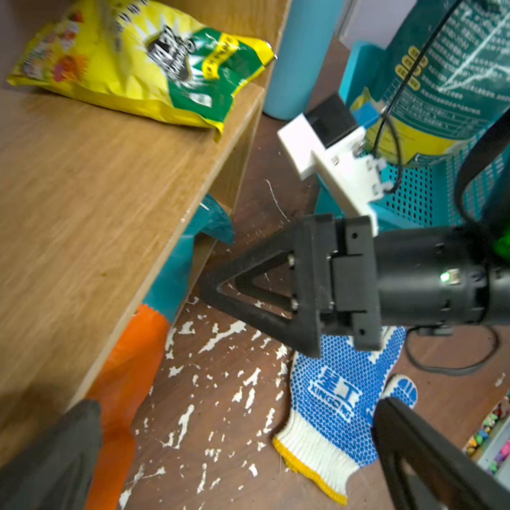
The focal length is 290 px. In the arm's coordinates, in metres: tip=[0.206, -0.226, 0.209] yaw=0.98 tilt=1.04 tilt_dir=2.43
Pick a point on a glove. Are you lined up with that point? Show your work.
Glove: pixel (324, 443)
Spot straight below the gripper: (189, 431)
Error right in the image ≈ 0.128 m
Error up in the image ≈ -0.009 m
Image right, in the arm's axes = (cos(yaw), sin(yaw)) = (cos(0.98), sin(0.98)) = (0.557, 0.830)
Image up, in the arm's axes = (-sin(yaw), cos(yaw)) = (-0.830, 0.557)
Move = error right × image right + error up × image up = 0.128 × (0.557, 0.830) + (-0.009) × (-0.830, 0.557) = (0.079, 0.101) m
Target = tip + move = (0.206, -0.226) + (0.079, 0.101) = (0.285, -0.125) m
Length of the move = √(0.079² + 0.101²) = 0.128 m
Lined up (within 0.02 m)? 0.128 ≥ 0.02, so no
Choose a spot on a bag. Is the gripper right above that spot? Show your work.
Bag: pixel (131, 57)
Spot straight below the gripper: (189, 431)
Error right in the image ≈ -0.061 m
Error up in the image ≈ 0.173 m
Image right, in the arm's axes = (cos(yaw), sin(yaw)) = (cos(0.98), sin(0.98)) = (0.557, 0.830)
Image up, in the arm's axes = (-sin(yaw), cos(yaw)) = (-0.830, 0.557)
Move = error right × image right + error up × image up = -0.061 × (0.557, 0.830) + 0.173 × (-0.830, 0.557) = (-0.178, 0.046) m
Target = tip + move = (0.206, -0.226) + (-0.178, 0.046) = (0.028, -0.180) m
Length of the move = √((-0.178)² + 0.046²) = 0.184 m
Lined up (within 0.02 m)? 0.184 ≥ 0.02, so no
